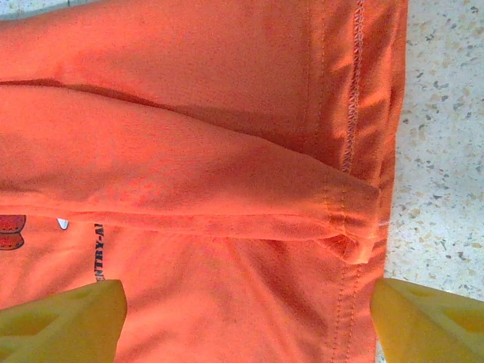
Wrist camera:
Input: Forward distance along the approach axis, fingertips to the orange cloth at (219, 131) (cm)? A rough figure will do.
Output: About 7 cm
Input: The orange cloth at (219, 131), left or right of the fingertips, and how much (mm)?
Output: Left by 13 mm
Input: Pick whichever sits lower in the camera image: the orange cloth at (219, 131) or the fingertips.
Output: The fingertips
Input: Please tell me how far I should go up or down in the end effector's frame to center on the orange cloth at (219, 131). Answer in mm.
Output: Up by 32 mm
